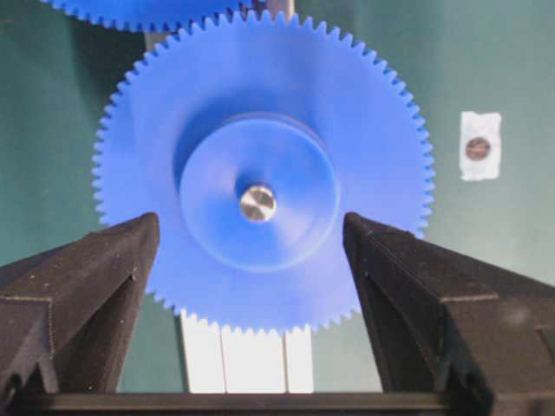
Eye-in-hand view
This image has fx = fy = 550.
The small gear near [261, 173] lies at roughly 19.9 cm from the camera.
The z-distance from the camera to the point at [284, 296] is 22.4 cm.
In camera coordinates, the point at [53, 66] has a depth of 26.7 cm.
From where the picture was taken, the point at [519, 126] is about 25.9 cm away.
Measured from the camera, the shaft near [257, 204] is 18.7 cm away.
In this photo, of the point at [24, 192] and the point at [238, 125], the one closer to the camera is the point at [238, 125].
The point at [209, 43] sits 19.4 cm from the camera.
